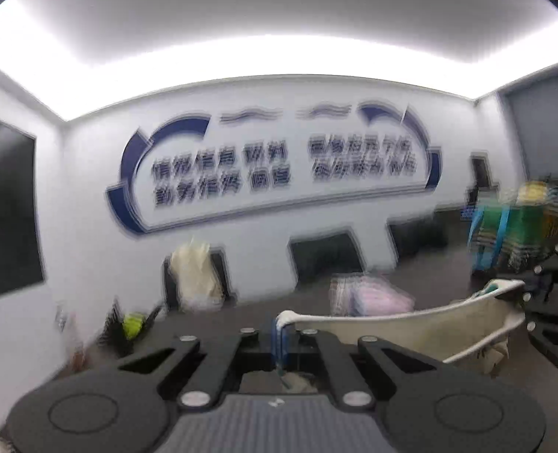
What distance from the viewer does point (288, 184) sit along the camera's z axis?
2.927 metres

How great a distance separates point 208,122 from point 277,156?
86.0 centimetres

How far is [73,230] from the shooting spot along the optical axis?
2.482 meters

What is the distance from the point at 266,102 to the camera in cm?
290.5

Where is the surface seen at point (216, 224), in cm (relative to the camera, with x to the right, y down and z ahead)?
(-64.2, -3.0, 278.6)

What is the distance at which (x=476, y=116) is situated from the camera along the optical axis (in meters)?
3.529

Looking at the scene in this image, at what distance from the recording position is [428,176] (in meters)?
3.258

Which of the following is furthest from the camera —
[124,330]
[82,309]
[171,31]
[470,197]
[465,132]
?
[465,132]

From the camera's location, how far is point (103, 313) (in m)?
2.462

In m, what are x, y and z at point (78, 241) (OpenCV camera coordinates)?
(-2.254, 0.110, 2.488)

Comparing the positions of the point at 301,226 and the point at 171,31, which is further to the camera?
the point at 301,226

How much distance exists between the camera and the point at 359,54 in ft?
8.888

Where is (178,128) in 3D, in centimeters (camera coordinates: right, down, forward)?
(-109.2, -109.4, 273.8)

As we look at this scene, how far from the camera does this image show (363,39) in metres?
2.478

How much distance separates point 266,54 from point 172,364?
3.147 m

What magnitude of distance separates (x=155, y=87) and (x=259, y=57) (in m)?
1.189

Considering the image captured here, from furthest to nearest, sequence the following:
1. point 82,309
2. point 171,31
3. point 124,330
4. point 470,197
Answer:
1. point 470,197
2. point 82,309
3. point 171,31
4. point 124,330

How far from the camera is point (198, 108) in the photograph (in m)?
2.777

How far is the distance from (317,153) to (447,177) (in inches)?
78.11

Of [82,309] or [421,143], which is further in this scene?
[421,143]

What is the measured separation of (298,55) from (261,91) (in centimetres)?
60.8

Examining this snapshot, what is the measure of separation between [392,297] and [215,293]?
140.1 centimetres

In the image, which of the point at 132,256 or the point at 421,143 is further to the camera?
the point at 421,143
